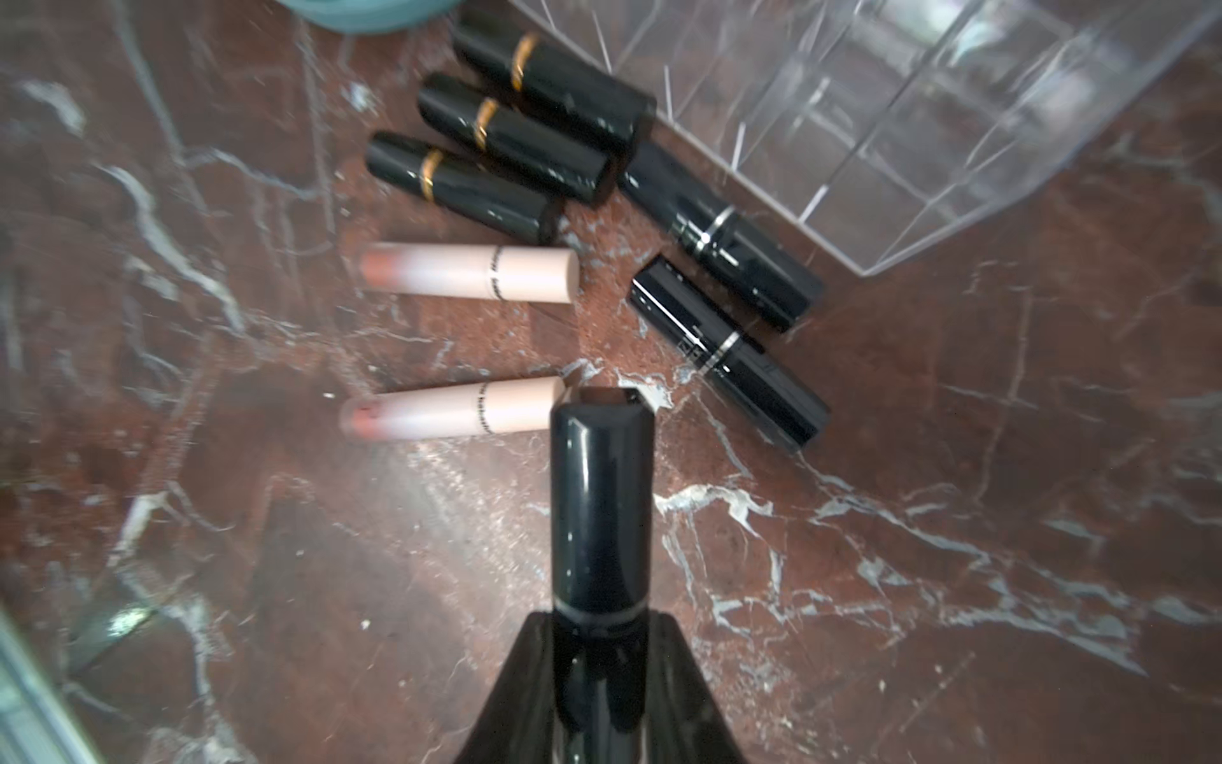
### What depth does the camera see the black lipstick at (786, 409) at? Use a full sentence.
The black lipstick at (786, 409) sits 137 mm from the camera.

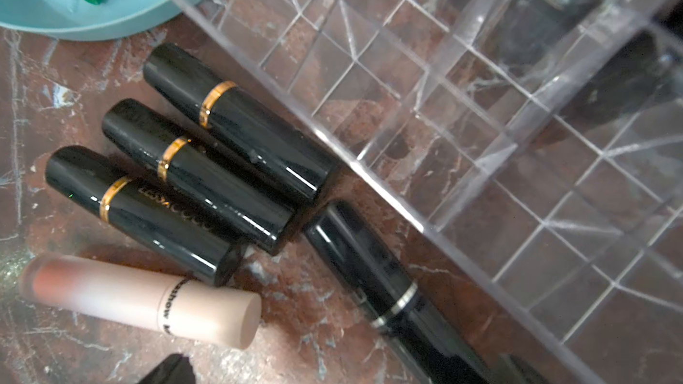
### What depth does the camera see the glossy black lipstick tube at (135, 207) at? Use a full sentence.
The glossy black lipstick tube at (135, 207) sits 117 mm from the camera.

